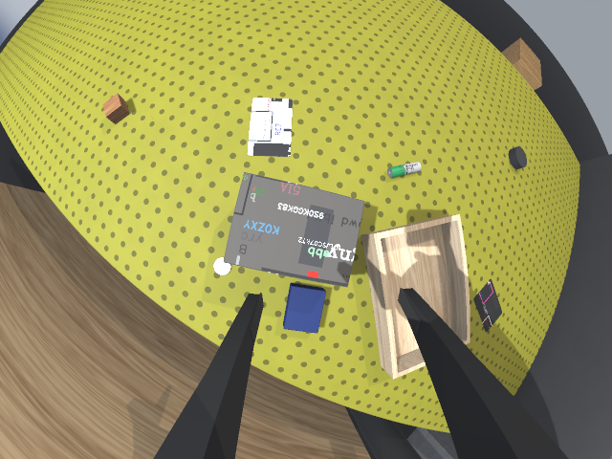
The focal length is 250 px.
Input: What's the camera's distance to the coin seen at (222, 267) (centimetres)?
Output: 28.2 cm
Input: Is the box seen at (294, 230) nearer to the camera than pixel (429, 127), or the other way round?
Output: the box seen at (294, 230)
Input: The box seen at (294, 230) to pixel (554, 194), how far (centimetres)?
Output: 65.1 cm
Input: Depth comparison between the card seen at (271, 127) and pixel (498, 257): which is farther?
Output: pixel (498, 257)
